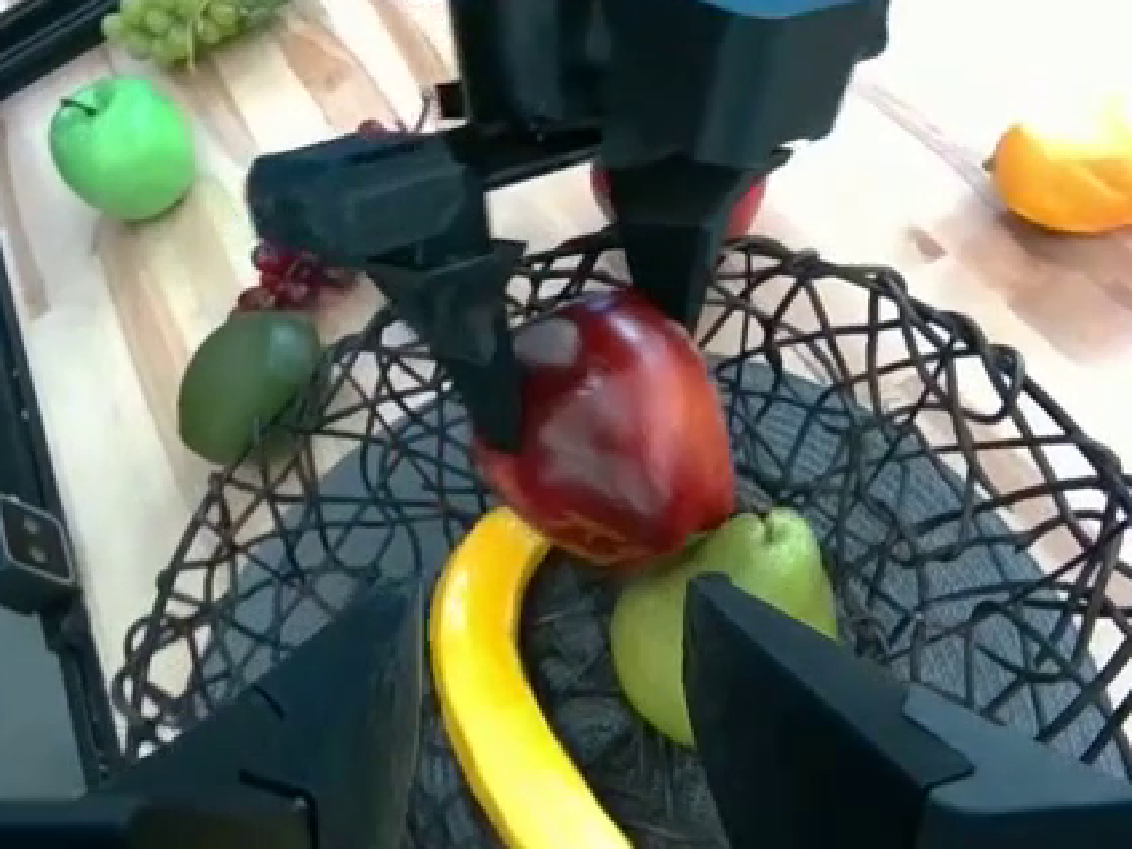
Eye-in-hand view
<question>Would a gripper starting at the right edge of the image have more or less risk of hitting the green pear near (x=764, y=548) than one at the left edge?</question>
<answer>more</answer>
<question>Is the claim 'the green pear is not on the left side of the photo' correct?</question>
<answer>yes</answer>
